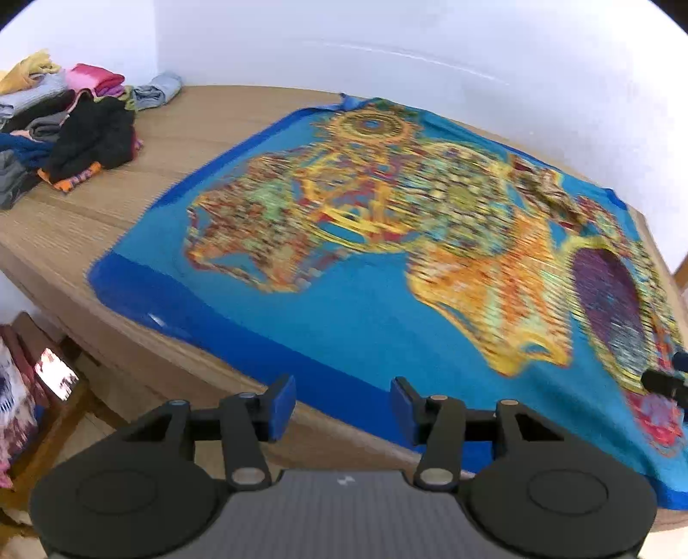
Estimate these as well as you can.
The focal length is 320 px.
Between the wooden table at (194, 125) and the large blue cloth at (366, 310), the object deeper in the scene is the wooden table.
Measured from the camera, point (244, 460) is 6.3 cm away.
The z-distance from the camera to point (156, 343) is 24.5 cm.
The z-distance from the camera to point (363, 415) is 22.2 cm.
From where the picture was taken, point (369, 141) is about 54.3 cm away.
From where the picture was taken, point (325, 237) is about 34.1 cm away.
Seen from the camera, point (377, 269) lies at a depth of 32.1 cm.
